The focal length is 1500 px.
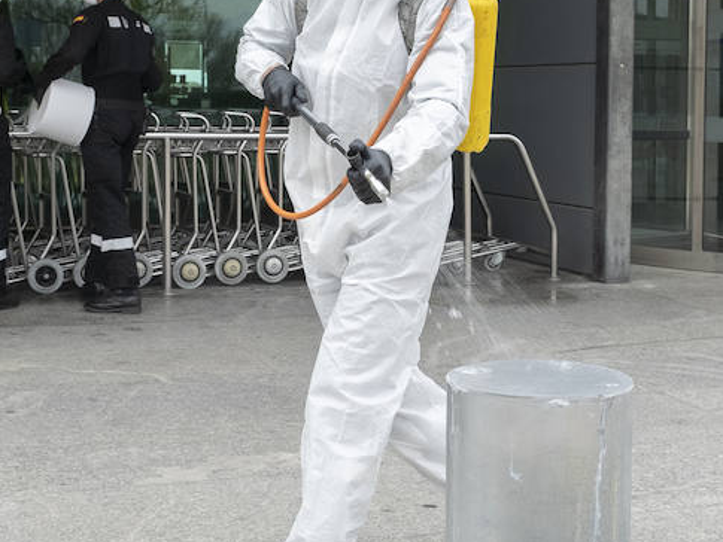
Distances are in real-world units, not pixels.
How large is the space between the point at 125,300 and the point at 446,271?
7.67 ft

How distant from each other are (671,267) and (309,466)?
707 centimetres

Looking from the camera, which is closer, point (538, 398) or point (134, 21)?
point (538, 398)

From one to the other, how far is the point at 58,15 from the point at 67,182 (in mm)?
2116

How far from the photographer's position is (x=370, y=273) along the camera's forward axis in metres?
3.68

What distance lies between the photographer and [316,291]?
12.8ft

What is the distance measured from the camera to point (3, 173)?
8.26 meters

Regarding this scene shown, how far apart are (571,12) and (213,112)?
9.88ft

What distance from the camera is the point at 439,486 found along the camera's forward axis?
4306 millimetres

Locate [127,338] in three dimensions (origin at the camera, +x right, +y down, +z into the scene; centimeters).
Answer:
(-117, 34, 756)

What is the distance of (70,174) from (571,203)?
141 inches

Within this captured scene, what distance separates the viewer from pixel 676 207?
10.2 m

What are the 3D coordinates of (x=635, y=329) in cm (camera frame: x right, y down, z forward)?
(143, 31, 778)

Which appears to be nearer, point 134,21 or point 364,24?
point 364,24

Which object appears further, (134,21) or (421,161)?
(134,21)

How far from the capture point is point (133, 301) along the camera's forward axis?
8403 millimetres

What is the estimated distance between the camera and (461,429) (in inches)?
92.0

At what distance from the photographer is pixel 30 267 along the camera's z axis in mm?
8912

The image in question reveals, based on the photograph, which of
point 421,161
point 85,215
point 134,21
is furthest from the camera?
point 85,215

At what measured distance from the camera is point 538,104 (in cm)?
1054

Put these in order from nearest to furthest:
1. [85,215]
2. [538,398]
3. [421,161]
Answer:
[538,398] < [421,161] < [85,215]

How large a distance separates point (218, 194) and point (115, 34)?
2204 millimetres

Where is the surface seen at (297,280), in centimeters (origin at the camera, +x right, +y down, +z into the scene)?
(-42, 6, 983)
